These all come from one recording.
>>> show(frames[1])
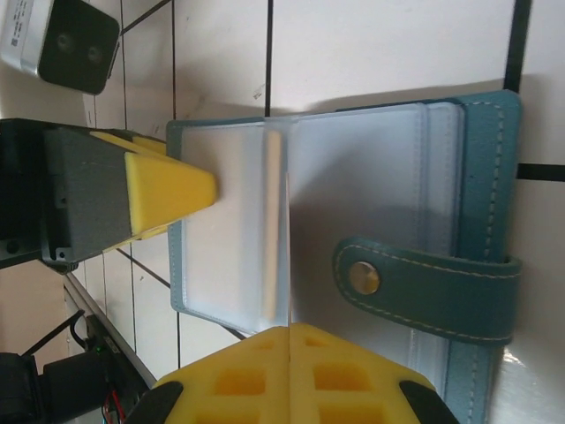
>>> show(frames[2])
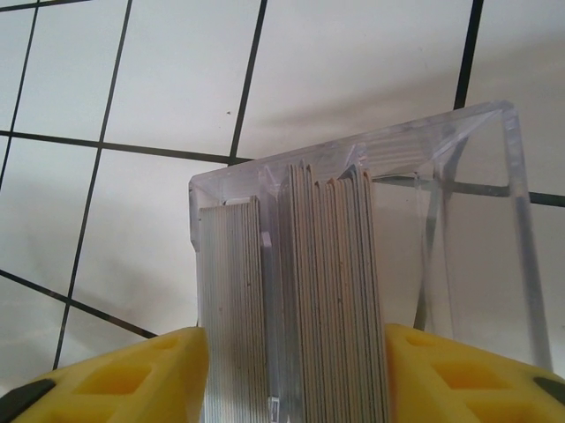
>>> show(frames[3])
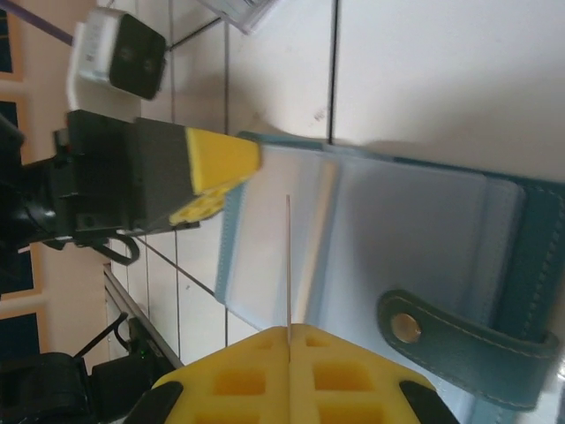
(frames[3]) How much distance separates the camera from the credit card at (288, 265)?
around 17.1 centimetres
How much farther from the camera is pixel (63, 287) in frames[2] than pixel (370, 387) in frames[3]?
15.6 centimetres
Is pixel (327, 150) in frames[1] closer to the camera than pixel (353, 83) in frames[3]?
yes
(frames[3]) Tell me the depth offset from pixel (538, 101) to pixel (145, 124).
around 7.9 centimetres
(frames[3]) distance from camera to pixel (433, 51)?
around 11.9 centimetres
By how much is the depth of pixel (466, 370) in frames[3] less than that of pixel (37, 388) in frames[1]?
23.9 centimetres
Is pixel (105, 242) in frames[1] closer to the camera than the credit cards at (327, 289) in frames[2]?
no
